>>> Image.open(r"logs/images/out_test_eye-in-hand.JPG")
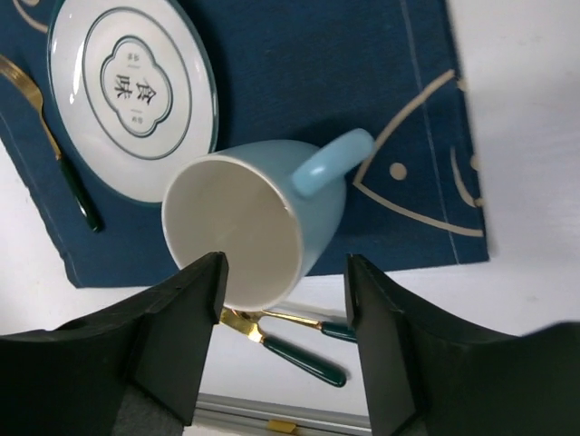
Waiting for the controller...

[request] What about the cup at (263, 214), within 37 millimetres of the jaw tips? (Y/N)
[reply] N
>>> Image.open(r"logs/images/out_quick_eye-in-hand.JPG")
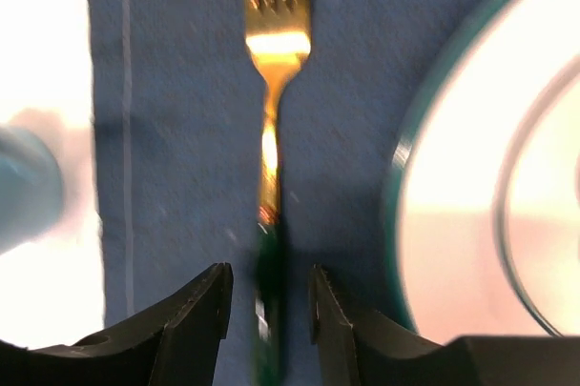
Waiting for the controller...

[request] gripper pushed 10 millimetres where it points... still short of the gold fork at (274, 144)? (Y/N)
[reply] Y
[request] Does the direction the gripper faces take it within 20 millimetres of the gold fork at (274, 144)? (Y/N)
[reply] N
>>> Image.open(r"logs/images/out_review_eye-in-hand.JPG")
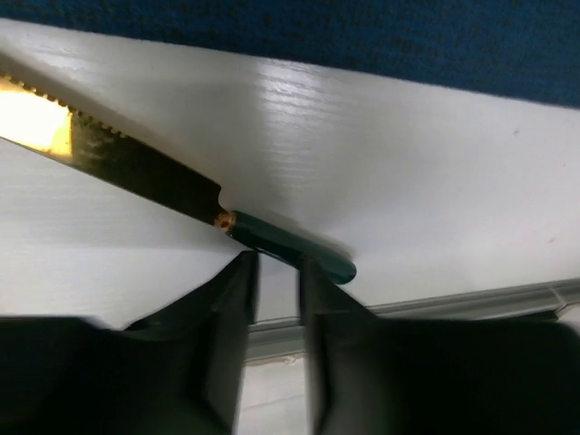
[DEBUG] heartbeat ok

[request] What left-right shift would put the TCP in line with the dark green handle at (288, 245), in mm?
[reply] 5 millimetres to the right
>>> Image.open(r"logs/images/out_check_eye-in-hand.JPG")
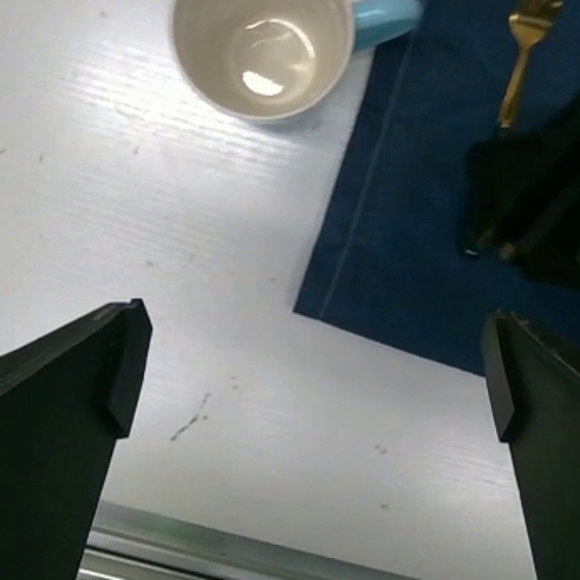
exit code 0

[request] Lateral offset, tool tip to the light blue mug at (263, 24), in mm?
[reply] 40 millimetres to the left
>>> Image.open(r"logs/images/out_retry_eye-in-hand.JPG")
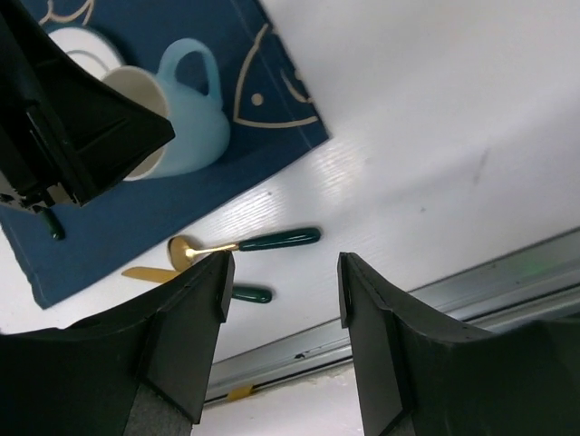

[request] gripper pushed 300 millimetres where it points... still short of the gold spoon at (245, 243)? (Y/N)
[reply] N
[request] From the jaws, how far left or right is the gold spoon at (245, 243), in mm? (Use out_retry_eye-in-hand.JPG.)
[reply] 46 millimetres to the left
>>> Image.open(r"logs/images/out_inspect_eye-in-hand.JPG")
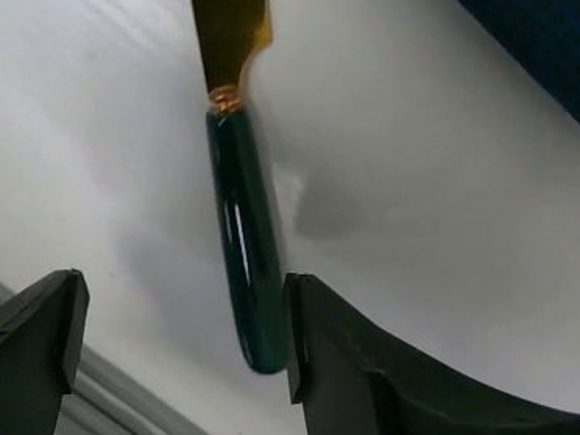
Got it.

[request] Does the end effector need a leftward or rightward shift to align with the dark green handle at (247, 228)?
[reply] Right
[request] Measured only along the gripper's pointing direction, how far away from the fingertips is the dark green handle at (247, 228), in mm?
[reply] 11 millimetres
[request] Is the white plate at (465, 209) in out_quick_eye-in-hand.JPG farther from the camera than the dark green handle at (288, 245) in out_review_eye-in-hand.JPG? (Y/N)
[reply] N
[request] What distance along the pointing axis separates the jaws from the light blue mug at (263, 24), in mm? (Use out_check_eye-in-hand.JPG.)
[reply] 265 millimetres
